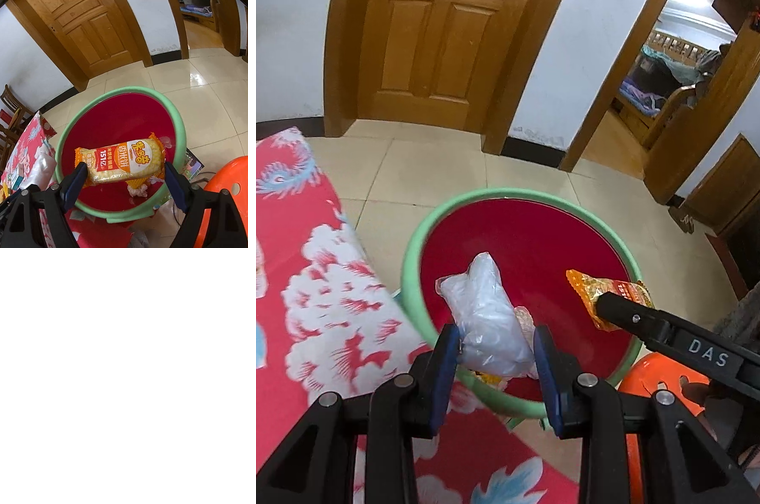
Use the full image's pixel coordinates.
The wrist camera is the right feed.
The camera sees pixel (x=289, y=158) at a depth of 8 inches.
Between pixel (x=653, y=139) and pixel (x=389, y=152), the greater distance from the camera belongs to pixel (x=653, y=139).
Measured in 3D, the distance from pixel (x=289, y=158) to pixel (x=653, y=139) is 125 inches.
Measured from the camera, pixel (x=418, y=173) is 42 inches away.
